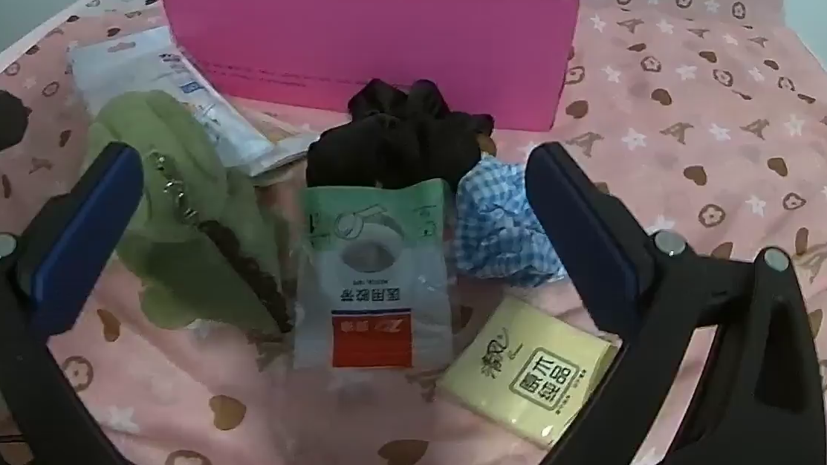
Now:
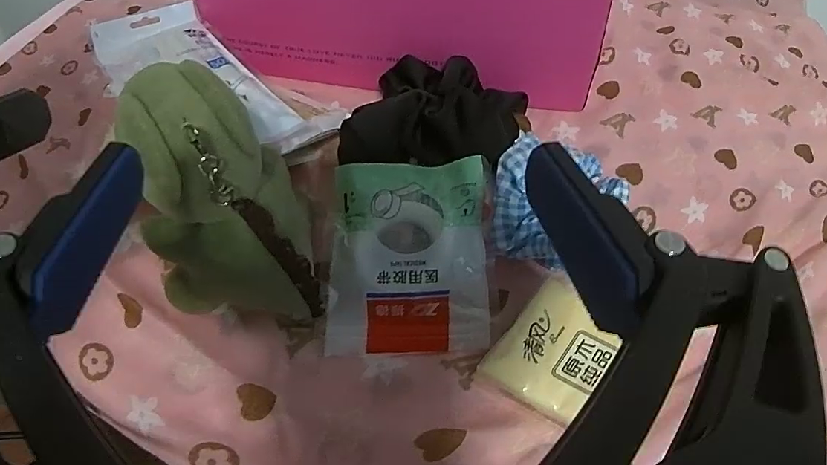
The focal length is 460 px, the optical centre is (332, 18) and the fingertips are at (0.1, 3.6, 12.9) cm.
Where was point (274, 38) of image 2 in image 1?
[248, 61]
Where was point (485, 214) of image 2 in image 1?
[446, 234]
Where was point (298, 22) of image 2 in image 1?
[268, 47]
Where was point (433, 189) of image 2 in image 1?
[395, 211]
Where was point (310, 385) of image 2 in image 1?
[279, 397]
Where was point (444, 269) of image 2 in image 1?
[406, 287]
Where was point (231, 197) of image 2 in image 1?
[197, 219]
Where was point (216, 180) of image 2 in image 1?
[182, 204]
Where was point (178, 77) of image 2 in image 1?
[146, 107]
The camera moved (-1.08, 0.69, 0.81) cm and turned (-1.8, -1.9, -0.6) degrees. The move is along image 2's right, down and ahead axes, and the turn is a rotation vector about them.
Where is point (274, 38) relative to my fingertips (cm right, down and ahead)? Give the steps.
Match in image 1: (248, 61)
Lens distortion: too large to triangulate
Depth by eye ≈ 33.1 cm
Right of the camera = (x − centre x) × depth ÷ focal length = (274 − 332) × 33.1 ÷ 460 = -4.2 cm
Down from the camera = (y − centre y) × depth ÷ focal length = (38 − 18) × 33.1 ÷ 460 = 1.4 cm
Offset = (right, down, depth) − fingertips = (-4.2, 1.4, 33.1) − (0.1, 3.6, 12.9) = (-4.3, -2.2, 20.2) cm
Would the fingertips close on that exact spot? no
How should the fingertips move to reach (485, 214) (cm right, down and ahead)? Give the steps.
Match in image 1: (446, 234)
Lens distortion: too large to triangulate
Depth by eye ≈ 18.5 cm
Right of the camera ≈ 6.9 cm
Down from the camera ≈ 8.8 cm
Offset = (right, down, depth) − fingertips = (6.9, 8.8, 18.5) − (0.1, 3.6, 12.9) = (6.8, 5.2, 5.6) cm
Would the fingertips close on that exact spot? no
